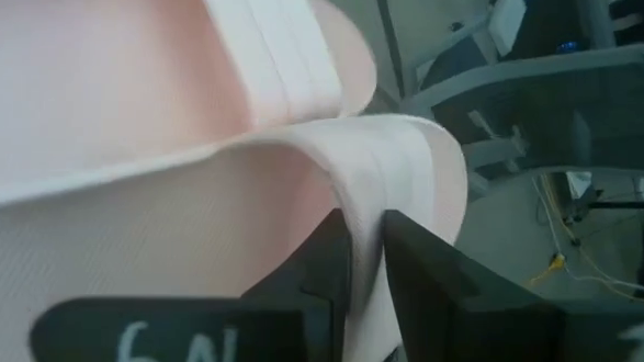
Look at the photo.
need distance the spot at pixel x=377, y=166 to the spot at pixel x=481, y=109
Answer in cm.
110.5 centimetres
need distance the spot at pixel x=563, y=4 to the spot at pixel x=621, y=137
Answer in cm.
169.0 centimetres
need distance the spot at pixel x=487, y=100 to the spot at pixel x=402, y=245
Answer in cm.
110.7 centimetres
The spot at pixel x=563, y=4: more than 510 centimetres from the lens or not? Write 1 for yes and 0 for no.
0
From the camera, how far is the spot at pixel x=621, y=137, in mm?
912 millimetres
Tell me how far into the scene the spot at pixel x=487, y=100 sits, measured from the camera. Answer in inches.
41.3 inches
